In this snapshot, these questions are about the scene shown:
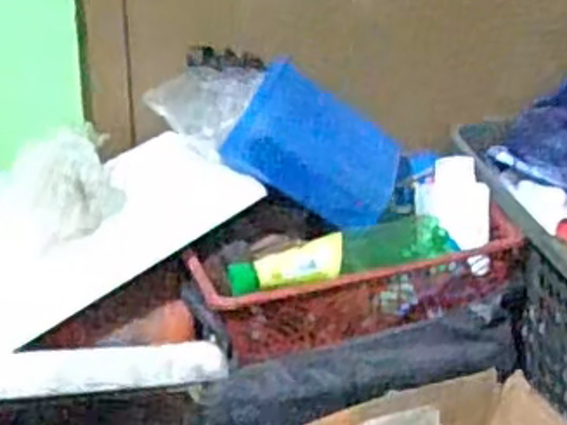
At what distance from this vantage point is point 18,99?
103.0 cm

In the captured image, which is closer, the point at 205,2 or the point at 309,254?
the point at 309,254

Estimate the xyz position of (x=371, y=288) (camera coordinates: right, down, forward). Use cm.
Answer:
(8.9, 7.7, 98.3)

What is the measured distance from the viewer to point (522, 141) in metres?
1.177

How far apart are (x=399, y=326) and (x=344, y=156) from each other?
181mm

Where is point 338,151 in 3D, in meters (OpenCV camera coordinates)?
(0.057, -0.062, 0.997)

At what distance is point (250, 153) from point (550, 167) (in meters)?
0.373

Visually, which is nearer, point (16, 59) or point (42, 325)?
point (42, 325)

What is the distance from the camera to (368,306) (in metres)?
0.982

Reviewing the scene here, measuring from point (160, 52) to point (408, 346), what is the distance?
16.31 inches

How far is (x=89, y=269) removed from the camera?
94.1cm

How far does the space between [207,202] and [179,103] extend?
0.340 feet

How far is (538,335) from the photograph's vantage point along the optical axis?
1026 millimetres

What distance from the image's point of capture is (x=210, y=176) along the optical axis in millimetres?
1008

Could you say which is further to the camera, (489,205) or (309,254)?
(489,205)

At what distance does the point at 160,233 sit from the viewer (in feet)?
3.182

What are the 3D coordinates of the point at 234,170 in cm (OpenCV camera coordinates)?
(-4.9, -4.3, 100.1)

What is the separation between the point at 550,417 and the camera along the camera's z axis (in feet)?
3.079

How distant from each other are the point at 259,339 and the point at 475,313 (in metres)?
0.223

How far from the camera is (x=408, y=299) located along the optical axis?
3.239 ft

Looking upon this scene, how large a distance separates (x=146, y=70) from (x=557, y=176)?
47.6 cm
